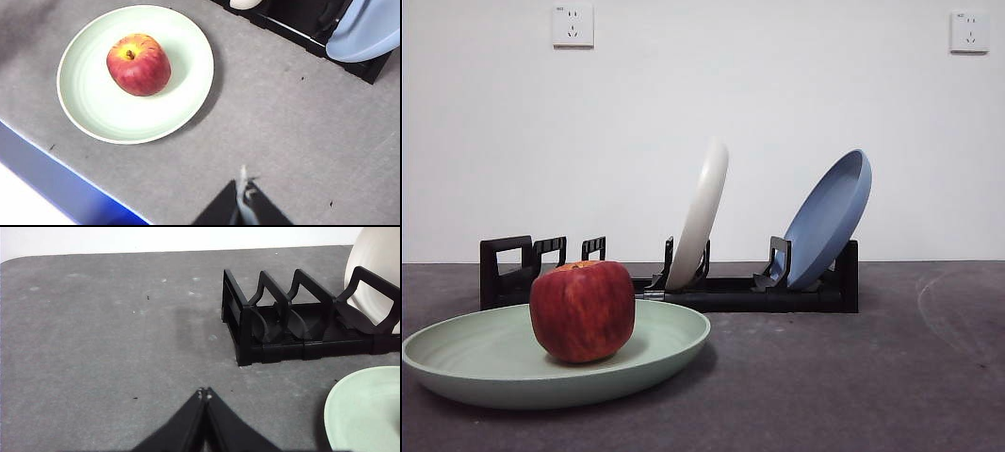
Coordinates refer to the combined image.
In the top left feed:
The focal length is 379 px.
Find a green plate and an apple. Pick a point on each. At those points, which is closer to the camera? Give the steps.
Green plate: at (101, 106), depth: about 48.8 cm
Apple: at (138, 64), depth: about 44.0 cm
Comparison: 44.0 < 48.8
Closer to the camera: apple
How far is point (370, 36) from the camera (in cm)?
45.1
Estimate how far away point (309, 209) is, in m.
0.441
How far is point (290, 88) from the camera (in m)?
0.499
